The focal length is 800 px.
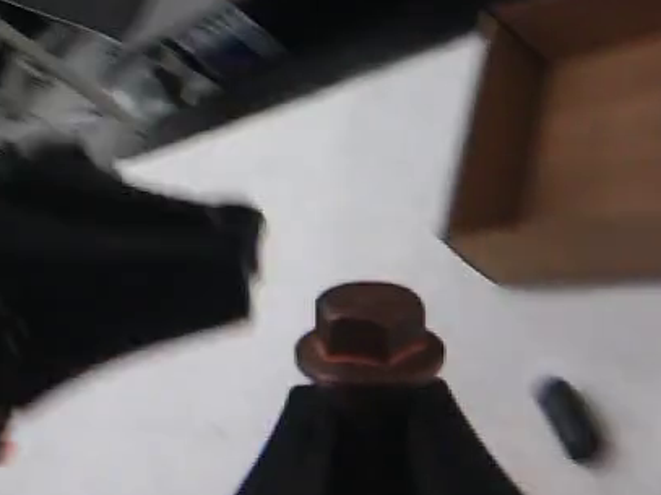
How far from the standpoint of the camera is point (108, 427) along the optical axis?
0.624 meters

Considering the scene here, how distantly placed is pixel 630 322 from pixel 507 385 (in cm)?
6.8

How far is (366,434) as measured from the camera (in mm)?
99

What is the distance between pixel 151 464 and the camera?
0.567 m

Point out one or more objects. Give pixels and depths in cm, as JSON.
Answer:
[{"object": "flanged hex bolt", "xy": [371, 336], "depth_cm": 9.7}]

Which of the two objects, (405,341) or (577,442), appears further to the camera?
(577,442)

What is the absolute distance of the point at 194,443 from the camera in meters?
0.549

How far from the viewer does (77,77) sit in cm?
258.2

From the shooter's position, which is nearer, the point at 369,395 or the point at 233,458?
the point at 369,395

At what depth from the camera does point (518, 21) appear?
1.565ft

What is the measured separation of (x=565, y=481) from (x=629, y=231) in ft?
0.369

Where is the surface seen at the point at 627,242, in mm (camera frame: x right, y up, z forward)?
(134, 2, 356)

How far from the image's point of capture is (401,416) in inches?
3.91

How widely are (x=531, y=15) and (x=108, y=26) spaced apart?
3.621 feet

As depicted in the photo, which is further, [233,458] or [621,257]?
[233,458]

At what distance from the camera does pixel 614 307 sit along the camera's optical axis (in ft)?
1.228

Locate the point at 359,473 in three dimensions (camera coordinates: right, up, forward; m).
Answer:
(0.004, -0.028, 0.101)
